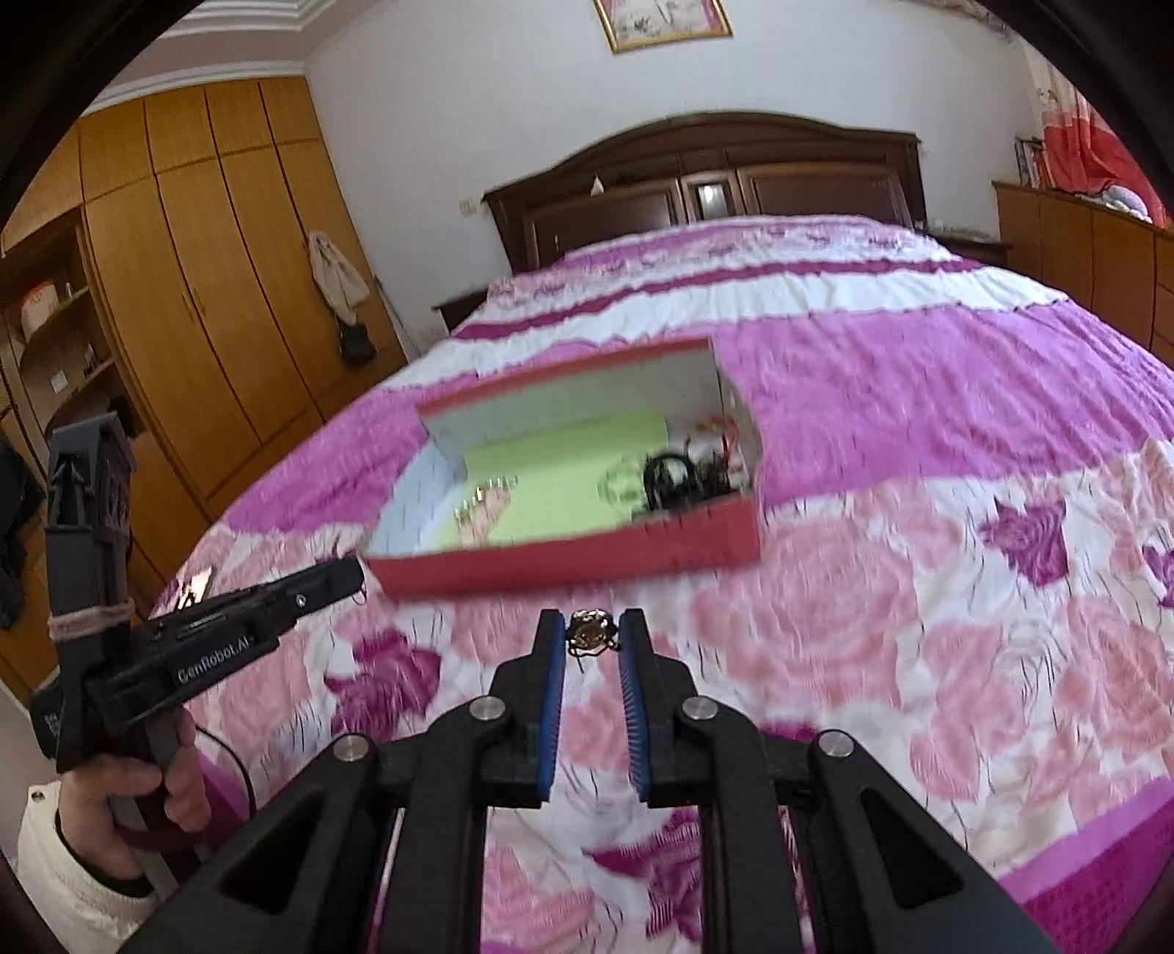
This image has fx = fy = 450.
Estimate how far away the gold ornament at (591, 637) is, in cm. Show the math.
Real size ≈ 1.3 cm
Edge pixels: (589, 610), (594, 657)
Size in pixels = √((594 - 589)² + (657 - 610)²) = 47 px
Distance from the camera = focal length · real size / size in pixels = 450 · 1.3 / 47 = 12.4 cm
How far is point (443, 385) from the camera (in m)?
0.727
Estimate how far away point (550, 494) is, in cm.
36.1
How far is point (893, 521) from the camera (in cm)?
22.6
